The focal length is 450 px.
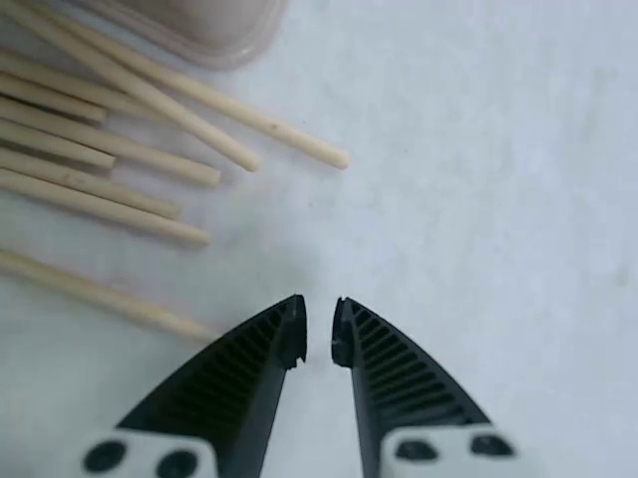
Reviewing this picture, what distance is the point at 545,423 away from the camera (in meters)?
0.176

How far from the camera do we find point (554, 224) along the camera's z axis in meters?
0.172

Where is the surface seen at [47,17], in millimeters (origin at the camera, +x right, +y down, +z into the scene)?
(-87, -68, 137)

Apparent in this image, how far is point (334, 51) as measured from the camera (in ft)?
0.521

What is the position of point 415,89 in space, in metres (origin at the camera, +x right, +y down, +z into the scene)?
(0.031, -0.055, 0.164)

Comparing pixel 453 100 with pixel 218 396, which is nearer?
pixel 218 396

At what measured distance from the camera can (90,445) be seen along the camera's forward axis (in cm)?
7.5

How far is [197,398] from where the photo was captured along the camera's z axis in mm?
91

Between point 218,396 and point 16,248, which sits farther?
point 16,248

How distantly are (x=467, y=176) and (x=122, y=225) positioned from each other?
12.2 centimetres

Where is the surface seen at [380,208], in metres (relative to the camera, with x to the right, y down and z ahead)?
(0.018, -0.011, 0.161)

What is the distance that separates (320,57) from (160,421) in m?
0.126

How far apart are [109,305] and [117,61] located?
78 millimetres

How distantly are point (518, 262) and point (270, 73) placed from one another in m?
0.114

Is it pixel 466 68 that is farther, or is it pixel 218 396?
pixel 466 68

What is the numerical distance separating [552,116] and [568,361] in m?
0.096

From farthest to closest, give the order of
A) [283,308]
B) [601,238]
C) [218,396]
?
[601,238]
[283,308]
[218,396]

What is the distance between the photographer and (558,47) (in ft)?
0.572

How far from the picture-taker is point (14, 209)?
14.2 centimetres

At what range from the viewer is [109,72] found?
0.141 m

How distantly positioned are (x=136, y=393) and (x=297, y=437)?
0.058 metres

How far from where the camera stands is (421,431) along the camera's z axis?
0.261ft

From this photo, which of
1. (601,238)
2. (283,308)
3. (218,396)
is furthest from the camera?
(601,238)
